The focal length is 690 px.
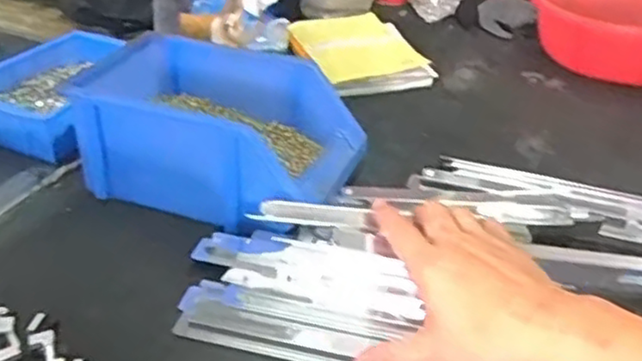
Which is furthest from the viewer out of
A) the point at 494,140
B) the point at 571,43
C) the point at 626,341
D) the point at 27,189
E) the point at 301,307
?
the point at 571,43

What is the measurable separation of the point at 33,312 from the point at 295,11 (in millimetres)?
673

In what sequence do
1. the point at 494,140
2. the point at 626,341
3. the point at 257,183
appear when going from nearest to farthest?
the point at 626,341 → the point at 257,183 → the point at 494,140

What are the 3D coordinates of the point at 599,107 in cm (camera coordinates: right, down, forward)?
(33.4, -8.7, 82.4)

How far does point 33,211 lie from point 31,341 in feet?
0.56

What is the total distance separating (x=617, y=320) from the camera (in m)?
0.39

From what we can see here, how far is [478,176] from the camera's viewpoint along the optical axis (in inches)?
25.76

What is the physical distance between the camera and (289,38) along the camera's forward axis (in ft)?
3.06

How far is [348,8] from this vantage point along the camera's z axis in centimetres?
99.1

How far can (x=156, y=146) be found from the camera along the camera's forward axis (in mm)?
598

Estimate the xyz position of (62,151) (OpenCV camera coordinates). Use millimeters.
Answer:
(-260, -29, 689)

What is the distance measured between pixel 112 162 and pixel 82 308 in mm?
150

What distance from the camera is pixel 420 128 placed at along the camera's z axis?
780mm

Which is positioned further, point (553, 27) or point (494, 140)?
point (553, 27)

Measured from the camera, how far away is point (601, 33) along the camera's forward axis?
84.0 centimetres

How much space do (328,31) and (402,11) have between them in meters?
0.20

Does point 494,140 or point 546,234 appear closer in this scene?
point 546,234

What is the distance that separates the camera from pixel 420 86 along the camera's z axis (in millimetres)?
852

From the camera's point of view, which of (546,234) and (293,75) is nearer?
(546,234)

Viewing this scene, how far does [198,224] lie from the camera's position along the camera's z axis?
623 millimetres

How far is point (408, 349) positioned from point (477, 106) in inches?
17.65

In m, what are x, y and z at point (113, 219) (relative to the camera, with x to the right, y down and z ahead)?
(-0.189, 0.036, 0.624)

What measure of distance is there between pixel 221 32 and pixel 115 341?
397 mm
